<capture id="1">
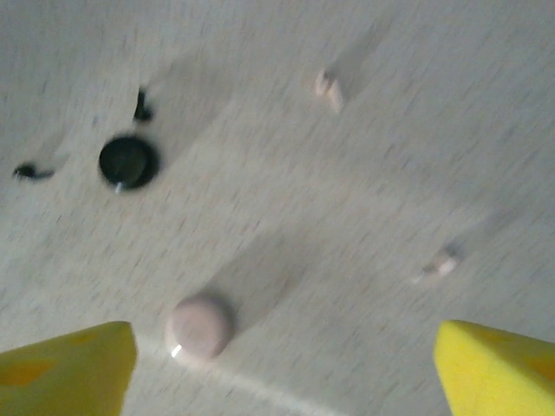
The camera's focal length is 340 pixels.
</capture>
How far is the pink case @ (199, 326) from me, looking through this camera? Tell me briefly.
Maybe 26.8 centimeters.
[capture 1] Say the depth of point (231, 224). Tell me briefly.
About 27.3 centimeters.
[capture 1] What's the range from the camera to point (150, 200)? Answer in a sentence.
Its depth is about 28.5 centimeters.
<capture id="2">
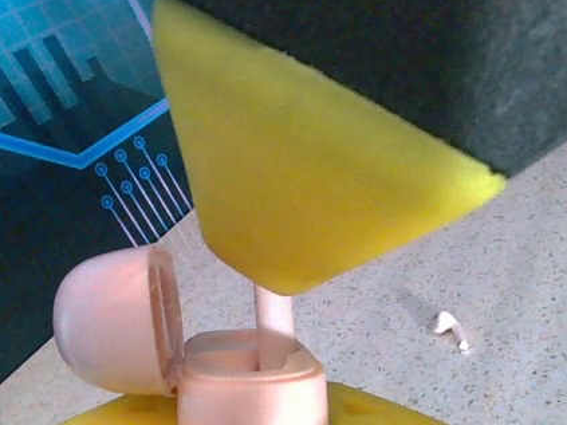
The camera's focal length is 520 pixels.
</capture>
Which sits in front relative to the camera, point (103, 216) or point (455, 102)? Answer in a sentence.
It's point (455, 102).
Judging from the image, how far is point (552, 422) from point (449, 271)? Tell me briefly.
Approximately 14.7 centimeters.
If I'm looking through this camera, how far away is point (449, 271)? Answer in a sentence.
It's about 39.4 centimeters away.
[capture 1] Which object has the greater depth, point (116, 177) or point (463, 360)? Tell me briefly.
Point (116, 177), I'd say.
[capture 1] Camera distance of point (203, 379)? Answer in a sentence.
The camera is 26.4 centimeters from point (203, 379).
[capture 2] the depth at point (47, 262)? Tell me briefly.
About 60.1 centimeters.
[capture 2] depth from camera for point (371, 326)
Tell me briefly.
About 37.7 centimeters.
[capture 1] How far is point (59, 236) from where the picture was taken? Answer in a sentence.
It's roughly 29.5 centimeters from the lens.
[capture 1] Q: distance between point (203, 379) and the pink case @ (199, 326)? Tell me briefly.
Approximately 4.1 centimeters.
